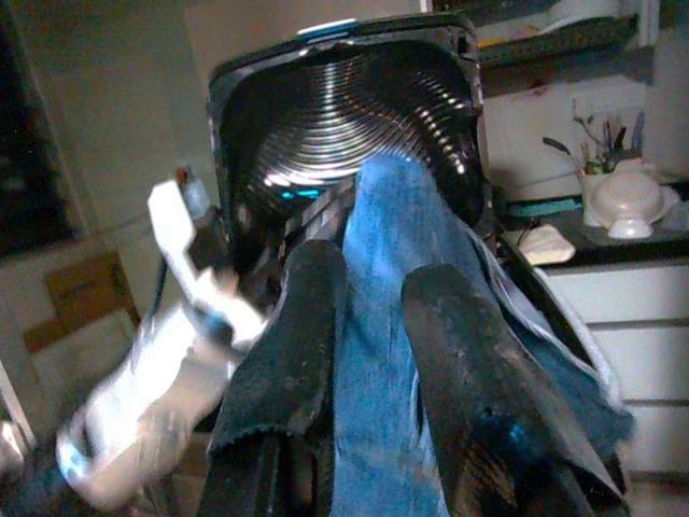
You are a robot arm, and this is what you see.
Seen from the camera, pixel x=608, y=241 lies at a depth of 108.2 centimeters.
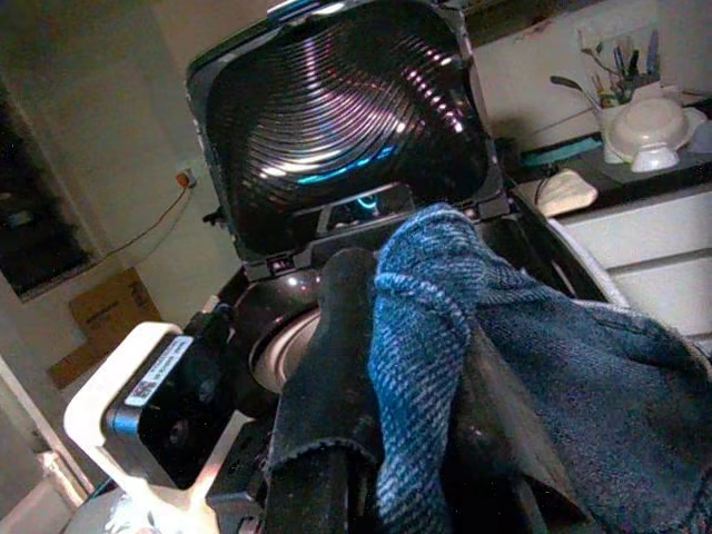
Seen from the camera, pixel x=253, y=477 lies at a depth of 14.8 centimeters.
